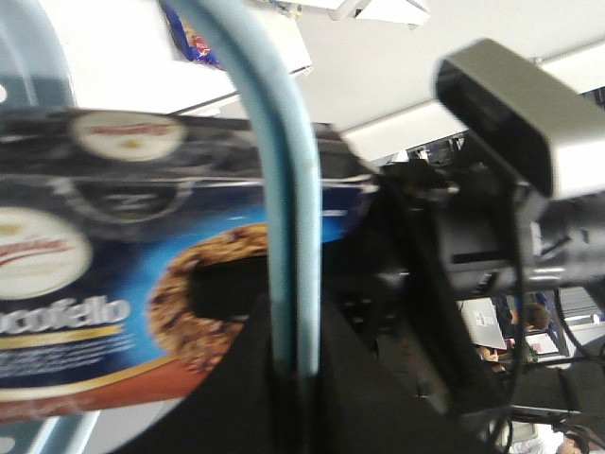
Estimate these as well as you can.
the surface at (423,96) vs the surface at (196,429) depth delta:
115.3 cm
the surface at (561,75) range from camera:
111.3 cm
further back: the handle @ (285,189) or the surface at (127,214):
The surface at (127,214)
